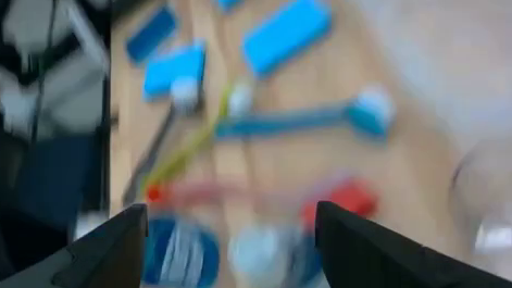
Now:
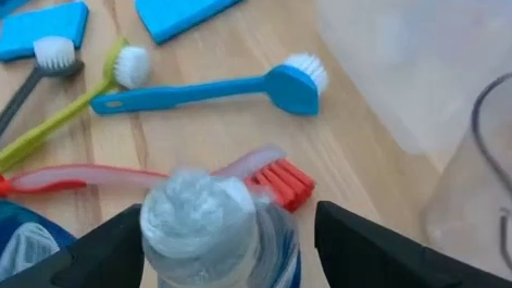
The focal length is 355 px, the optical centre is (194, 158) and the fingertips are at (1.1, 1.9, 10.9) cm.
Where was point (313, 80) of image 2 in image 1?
[378, 117]
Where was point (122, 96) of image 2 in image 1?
[234, 127]
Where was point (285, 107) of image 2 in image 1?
[360, 132]
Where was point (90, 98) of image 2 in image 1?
[212, 129]
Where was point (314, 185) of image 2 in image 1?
[376, 200]
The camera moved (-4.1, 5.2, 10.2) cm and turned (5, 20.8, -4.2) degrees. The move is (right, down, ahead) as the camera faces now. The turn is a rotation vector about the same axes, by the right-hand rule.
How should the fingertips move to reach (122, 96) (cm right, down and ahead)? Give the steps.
Same point in image 1: (234, 127)
Lens distortion: small
Without the rotation = (234, 127) rotated by (-5, -20.8, 4.2) degrees = (104, 156)
Parallax in y = 156 − 96 = 60 px
Pixels from centre = 156 − 158 = -2 px
Depth = (focal length × move down − pixels from centre × move ahead) ÷ parallax = (355 × 5.2 − (-2) × 10.2) ÷ 60 = (1846 − (-20.4)) ÷ 60 = 1866.4 ÷ 60 = 31.1 cm
Right of the camera = (x − centre x) × depth ÷ focal length = (122 − 194) × 31.1 ÷ 355 = -6.3 cm
Down from the camera = (y − centre y) × depth ÷ focal length = (96 − 158) × 31.1 ÷ 355 = -5.4 cm
From the fingertips = (right, down, depth) − fingertips = (-6.3, -5.4, 31.1) − (1.1, 1.9, 10.9) = (-7.4, -7.3, 20.2) cm
Between the fingers? no
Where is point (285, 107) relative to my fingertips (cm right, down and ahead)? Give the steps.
Same point in image 1: (360, 132)
Lens distortion: small
Without the rotation = (360, 132) rotated by (-5, -20.8, 4.2) degrees = (221, 171)
Parallax in x = 221 − 285 = -64 px
Pixels from centre = 221 − 194 = 27 px
Depth = (focal length × move right − pixels from centre × move ahead) ÷ parallax = (355 × (-4.1) − 27 × 10.2) ÷ (-64) = (-1455.5 − 275.4) ÷ (-64) = -1730.9 ÷ (-64) = 27.0 cm
Right of the camera = (x − centre x) × depth ÷ focal length = (285 − 194) × 27.0 ÷ 355 = 6.9 cm
Down from the camera = (y − centre y) × depth ÷ focal length = (107 − 158) × 27.0 ÷ 355 = -3.9 cm
From the fingertips = (right, down, depth) − fingertips = (6.9, -3.9, 27.0) − (1.1, 1.9, 10.9) = (5.8, -5.8, 16.1) cm
Between the fingers? no
